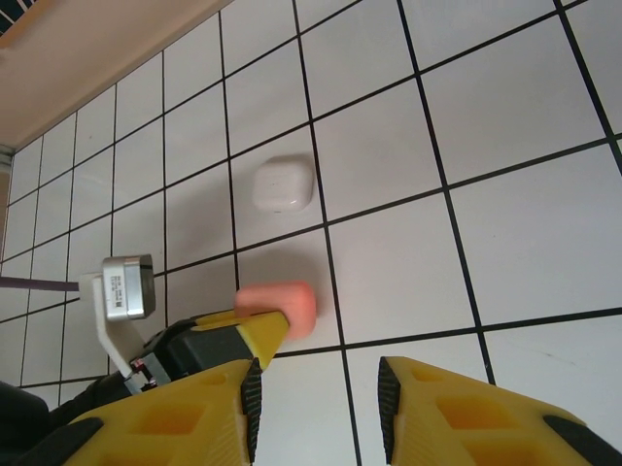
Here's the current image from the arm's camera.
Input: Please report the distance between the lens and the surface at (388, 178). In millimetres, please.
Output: 301 millimetres.
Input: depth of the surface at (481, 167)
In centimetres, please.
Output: 26.7 centimetres.
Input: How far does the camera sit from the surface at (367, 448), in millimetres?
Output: 270 millimetres.
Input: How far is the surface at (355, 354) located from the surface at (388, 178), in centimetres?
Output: 13.8 centimetres.
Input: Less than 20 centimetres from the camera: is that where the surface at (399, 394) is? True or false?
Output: True.
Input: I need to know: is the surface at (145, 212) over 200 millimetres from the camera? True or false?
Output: True.
